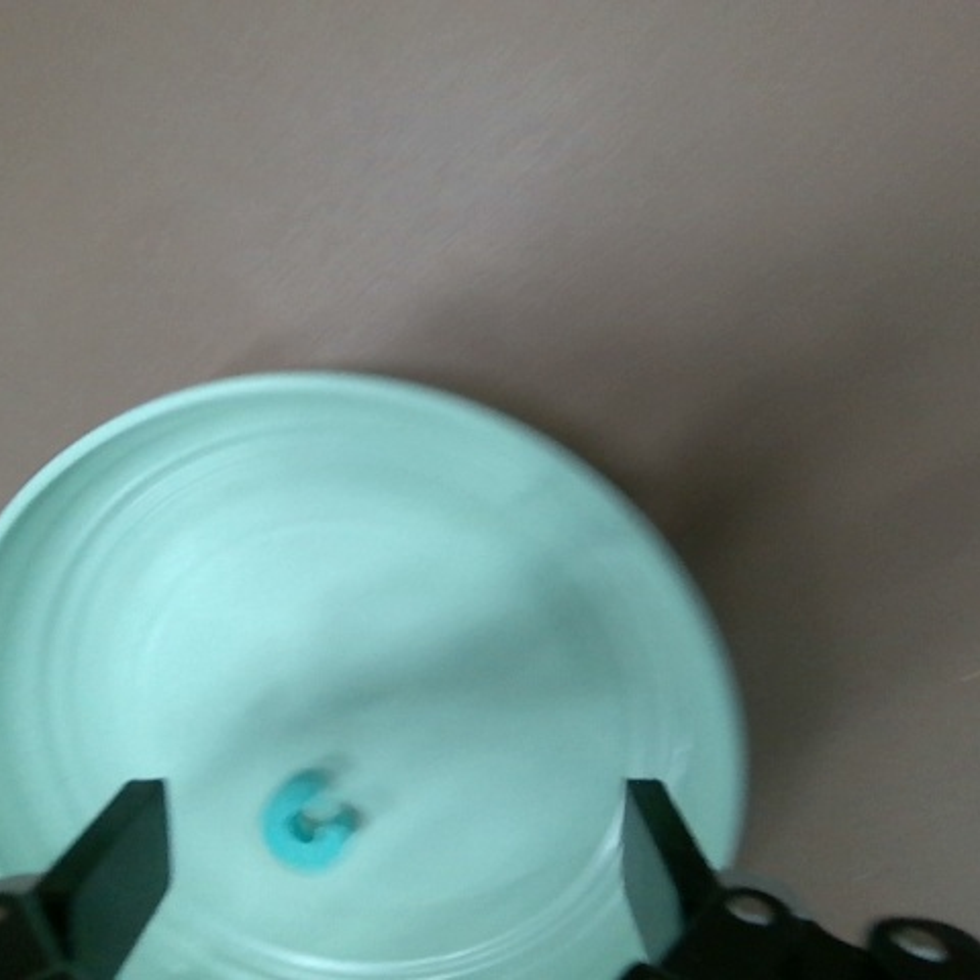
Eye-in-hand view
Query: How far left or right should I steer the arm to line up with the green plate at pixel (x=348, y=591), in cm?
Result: 1.5 cm to the left.
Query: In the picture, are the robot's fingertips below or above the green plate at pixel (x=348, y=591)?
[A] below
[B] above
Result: A
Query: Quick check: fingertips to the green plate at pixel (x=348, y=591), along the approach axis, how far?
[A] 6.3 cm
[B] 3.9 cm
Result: B
